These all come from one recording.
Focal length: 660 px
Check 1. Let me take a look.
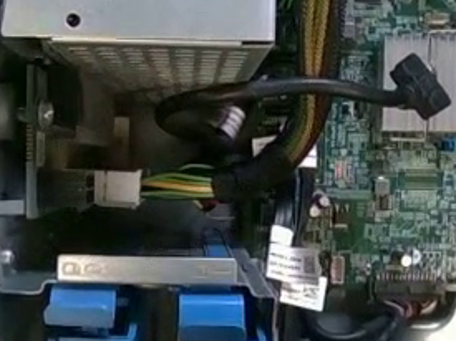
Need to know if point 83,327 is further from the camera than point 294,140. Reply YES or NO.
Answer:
NO.
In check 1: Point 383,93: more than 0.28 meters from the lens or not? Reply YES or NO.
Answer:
NO.
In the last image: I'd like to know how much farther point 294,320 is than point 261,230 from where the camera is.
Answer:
Approximately 0.046 meters.
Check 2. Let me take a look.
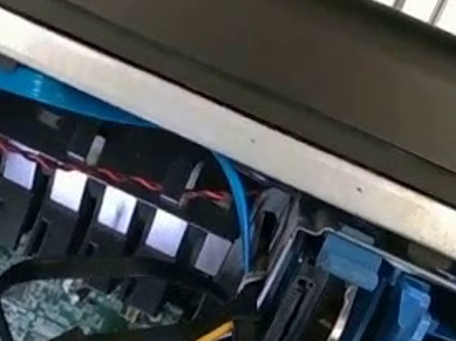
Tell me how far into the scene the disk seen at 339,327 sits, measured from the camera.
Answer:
Approximately 0.186 meters.
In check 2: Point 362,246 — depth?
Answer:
Approximately 0.176 meters.
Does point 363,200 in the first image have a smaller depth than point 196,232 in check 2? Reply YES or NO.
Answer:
NO.
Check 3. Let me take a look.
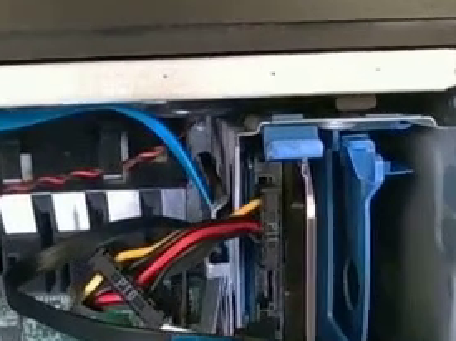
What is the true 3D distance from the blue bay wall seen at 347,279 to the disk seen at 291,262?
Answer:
Approximately 0.058 meters.
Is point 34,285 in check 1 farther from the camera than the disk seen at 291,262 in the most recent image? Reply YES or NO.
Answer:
NO.
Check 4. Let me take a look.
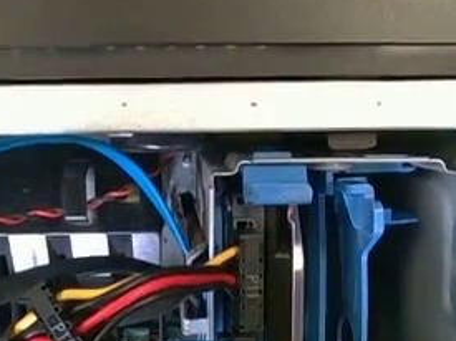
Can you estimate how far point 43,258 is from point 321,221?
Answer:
Approximately 0.093 meters.
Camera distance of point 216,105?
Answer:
Approximately 0.145 meters.
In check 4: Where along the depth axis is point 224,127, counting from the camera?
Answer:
Approximately 0.146 meters.
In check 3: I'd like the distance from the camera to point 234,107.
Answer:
Approximately 0.204 meters.
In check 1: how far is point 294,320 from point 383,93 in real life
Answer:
Approximately 0.124 meters.
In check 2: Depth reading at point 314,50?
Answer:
Approximately 0.158 meters.
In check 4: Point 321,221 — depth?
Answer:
Approximately 0.202 meters.
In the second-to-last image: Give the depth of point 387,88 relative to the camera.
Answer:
Approximately 0.177 meters.
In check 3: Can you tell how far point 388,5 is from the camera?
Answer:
Approximately 0.174 meters.
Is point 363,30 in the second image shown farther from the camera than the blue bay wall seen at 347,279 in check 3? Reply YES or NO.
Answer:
NO.
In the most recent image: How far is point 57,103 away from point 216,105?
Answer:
Approximately 0.035 meters.
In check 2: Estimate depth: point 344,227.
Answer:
Approximately 0.182 meters.
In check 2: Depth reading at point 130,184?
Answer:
Approximately 0.231 meters.
